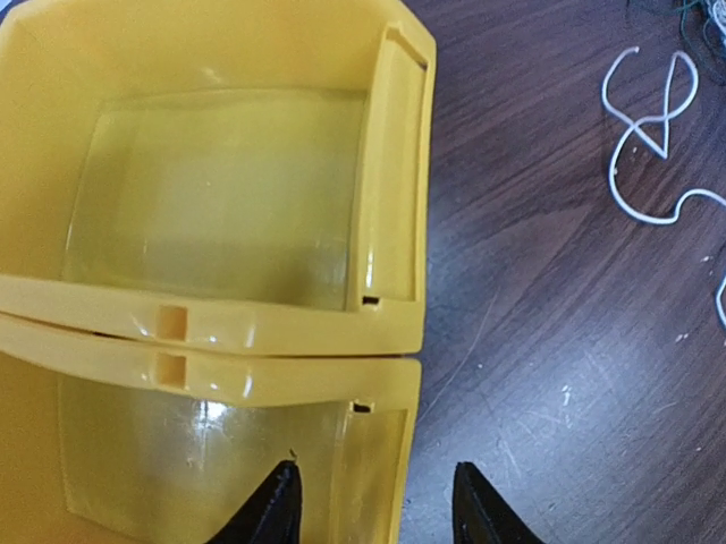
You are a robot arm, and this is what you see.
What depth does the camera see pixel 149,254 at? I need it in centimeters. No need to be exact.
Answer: 15 cm.
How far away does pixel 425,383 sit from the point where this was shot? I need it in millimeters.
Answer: 146 mm.
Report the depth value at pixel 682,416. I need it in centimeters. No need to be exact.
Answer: 14 cm.
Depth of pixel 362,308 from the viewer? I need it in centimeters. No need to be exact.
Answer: 10 cm.
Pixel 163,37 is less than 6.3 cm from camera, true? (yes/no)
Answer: No.
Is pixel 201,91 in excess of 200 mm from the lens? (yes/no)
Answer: No.
